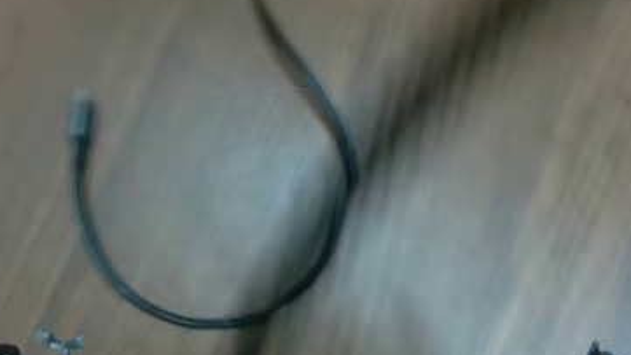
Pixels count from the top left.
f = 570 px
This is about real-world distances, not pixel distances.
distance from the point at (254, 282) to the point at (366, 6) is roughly 17 centimeters
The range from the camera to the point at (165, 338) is 29 centimeters.
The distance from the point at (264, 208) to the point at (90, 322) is 11 centimeters.
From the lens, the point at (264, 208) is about 30 centimeters away.
